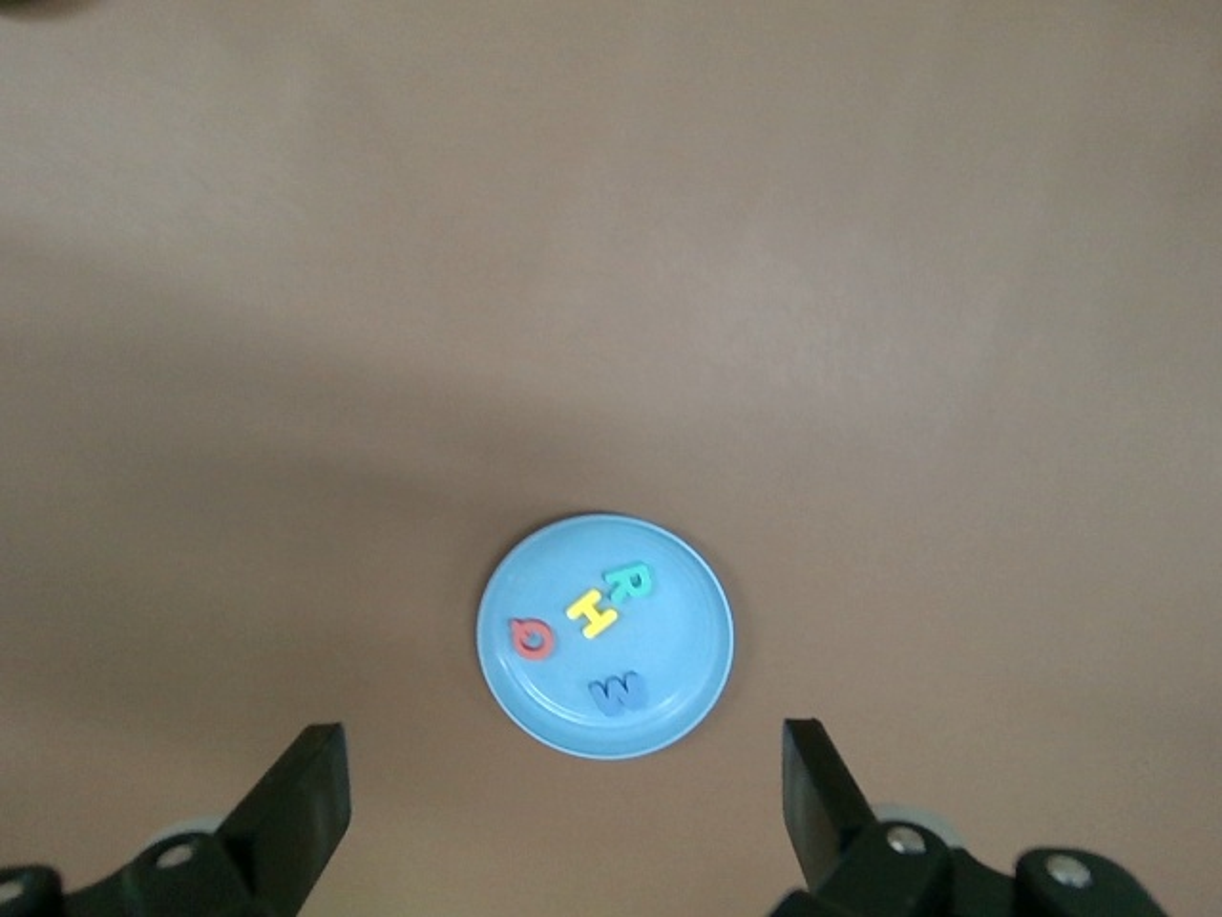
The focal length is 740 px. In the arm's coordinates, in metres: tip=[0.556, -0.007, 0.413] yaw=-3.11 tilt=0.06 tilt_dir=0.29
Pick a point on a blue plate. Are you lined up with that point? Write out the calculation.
Blue plate: pixel (604, 629)
Where the gripper would land: (628, 468)
Gap right in the picture ≈ -0.020 m
Gap up in the picture ≈ -0.127 m
Picture right, in the arm's axes = (cos(yaw), sin(yaw)) = (cos(-3.11), sin(-3.11)) = (-1.000, -0.032)
Picture up, in the arm's axes = (-sin(yaw), cos(yaw)) = (0.032, -1.000)
Move = gap right · picture right + gap up · picture up = -0.020 · (-1.000, -0.032) + (-0.127) · (0.032, -1.000) = (0.016, 0.128) m
Target = tip + move = (0.556, -0.007) + (0.016, 0.128) = (0.572, 0.121) m
Distance to move = √(0.016² + 0.128²) = 0.129 m
Lined up (within 0.02 m)? 0.129 ≥ 0.02, so no
